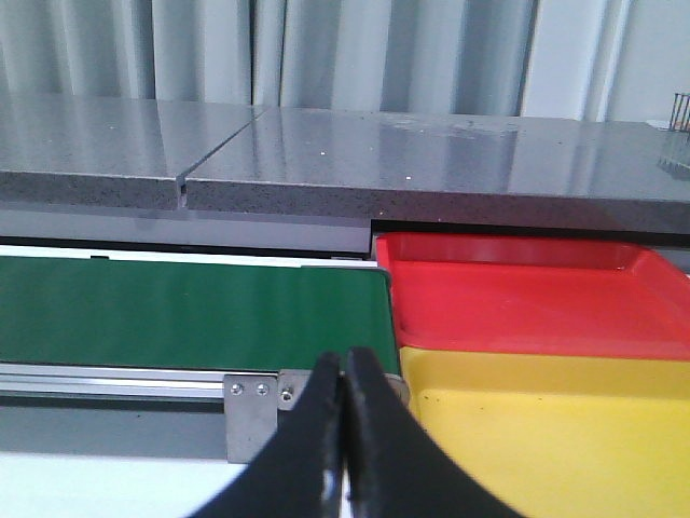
(1) How far to go forward till I'm level with the yellow tray seen at (566, 436) (inches)?
Solution: 8.3 inches ahead.
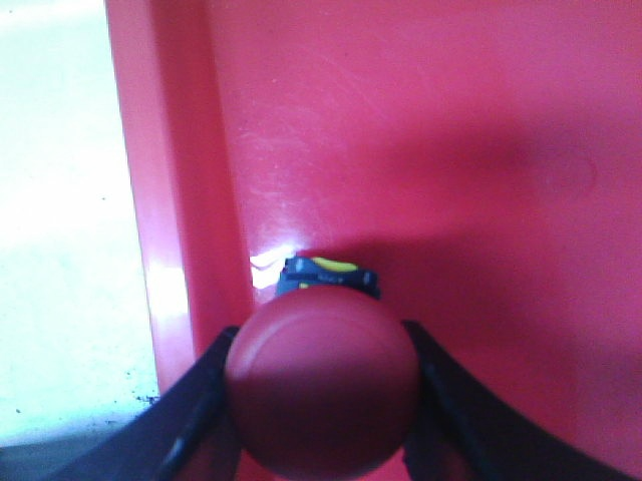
(2) How far to go forward till I'm level with the red tray seen at (448, 145) (inches)?
Solution: 2.9 inches ahead.
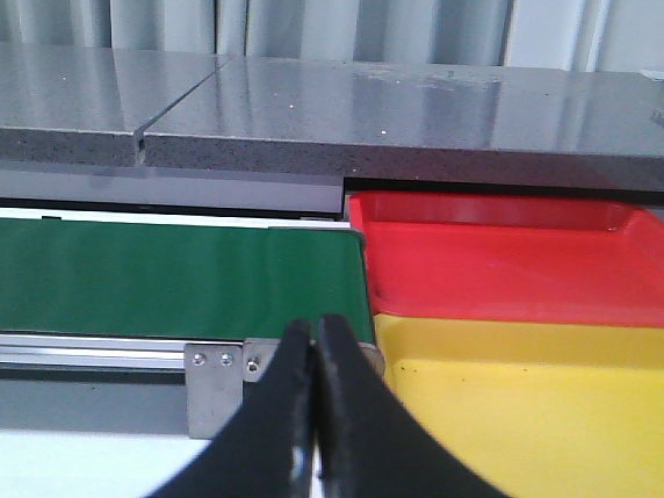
(3) How far to go forward till I'm level with the yellow tray seen at (551, 410) (inches)?
Solution: 8.3 inches ahead.
